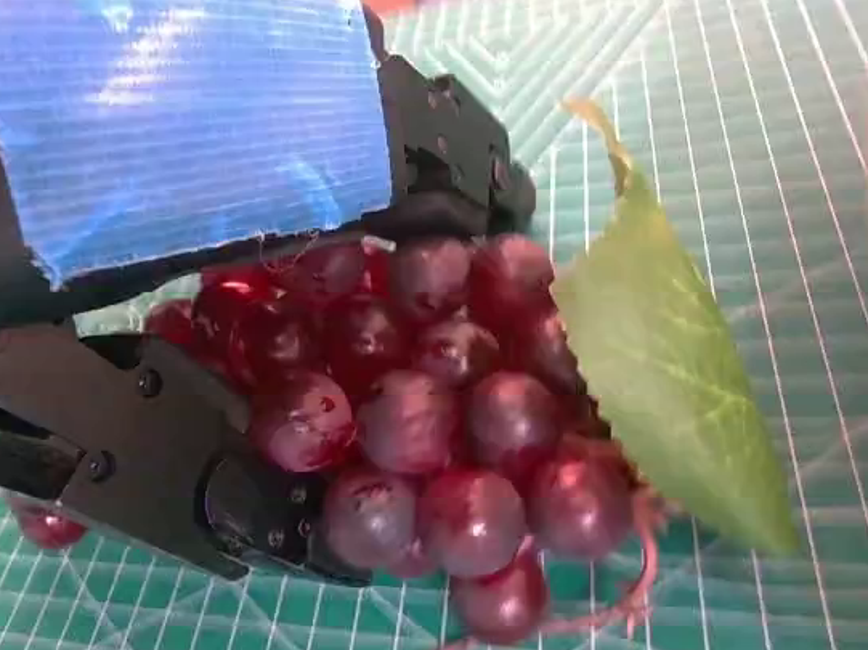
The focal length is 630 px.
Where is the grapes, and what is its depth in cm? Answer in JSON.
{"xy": [427, 438], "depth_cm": 9.8}
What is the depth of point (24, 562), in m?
0.176
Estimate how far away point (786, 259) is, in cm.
15.5
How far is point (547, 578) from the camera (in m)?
0.127
